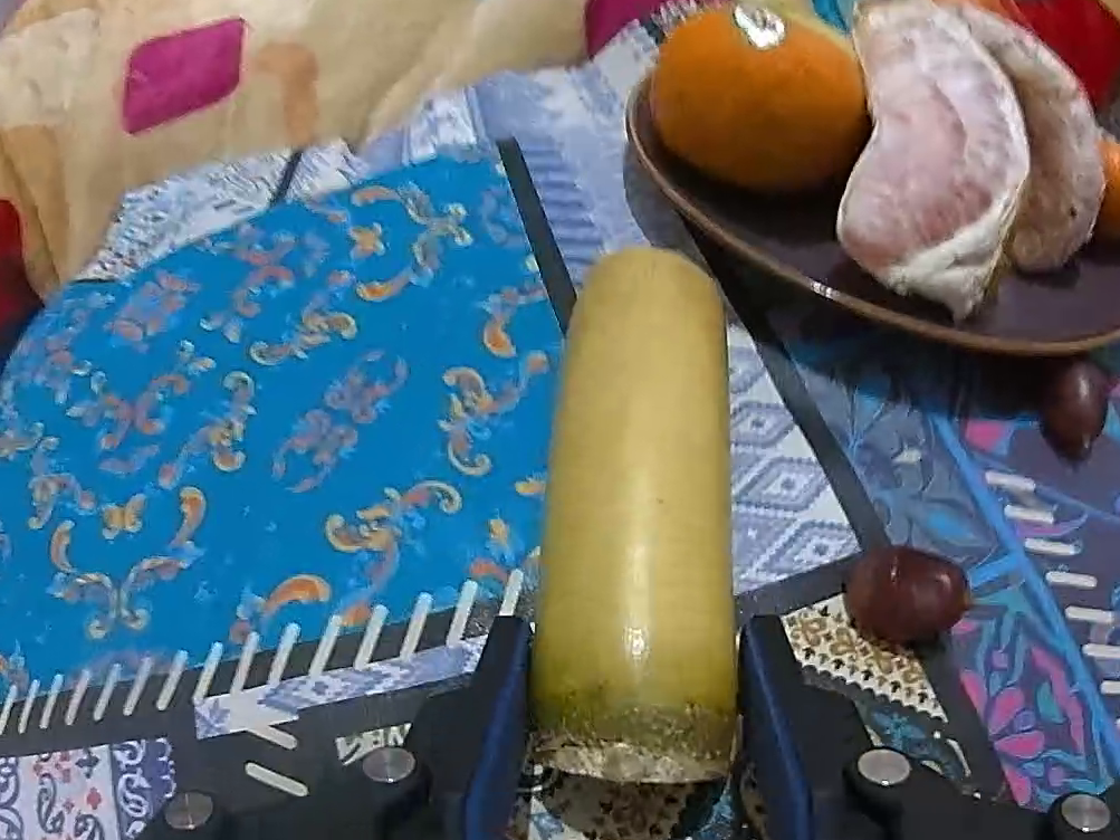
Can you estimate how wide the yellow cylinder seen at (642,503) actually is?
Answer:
3.4 centimeters
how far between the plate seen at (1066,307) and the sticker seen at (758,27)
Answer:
12.3 centimeters
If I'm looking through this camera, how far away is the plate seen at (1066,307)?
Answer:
17.9 centimeters
